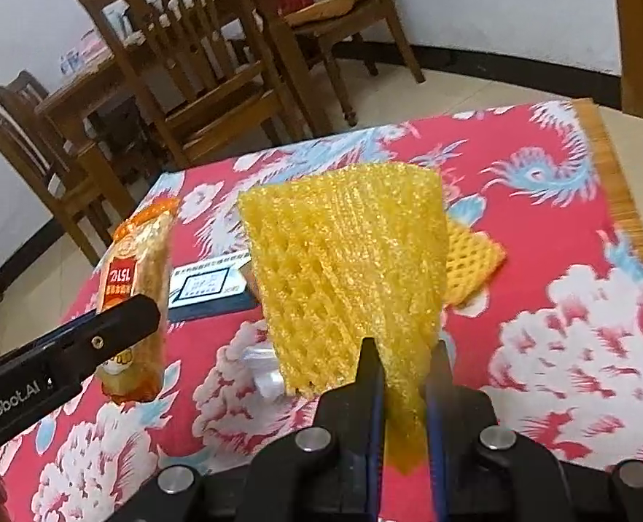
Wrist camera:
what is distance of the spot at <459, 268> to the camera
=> 26.3 centimeters.
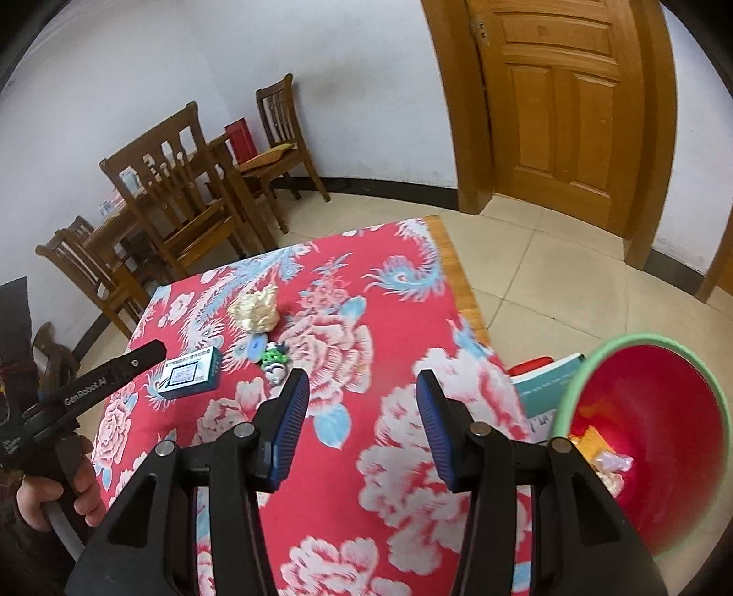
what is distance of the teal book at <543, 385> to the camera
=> 43.2 centimeters.
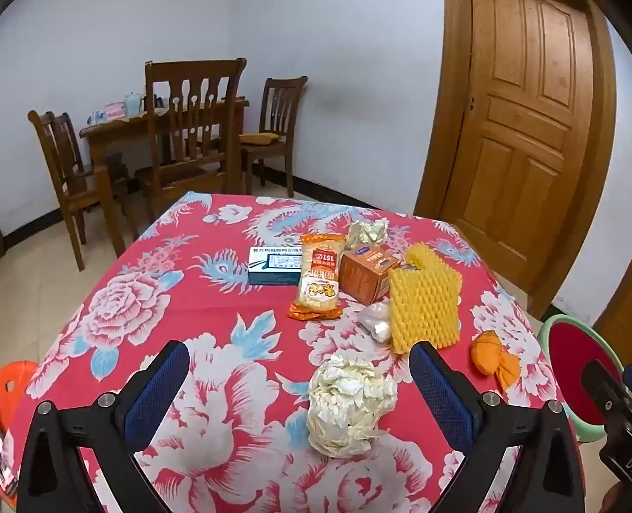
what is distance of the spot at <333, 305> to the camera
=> 24.7 centimeters.
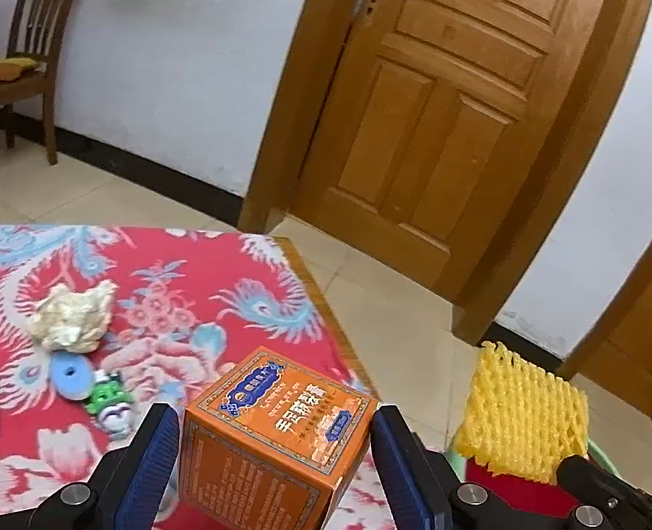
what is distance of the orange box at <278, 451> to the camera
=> 9.8 centimeters.
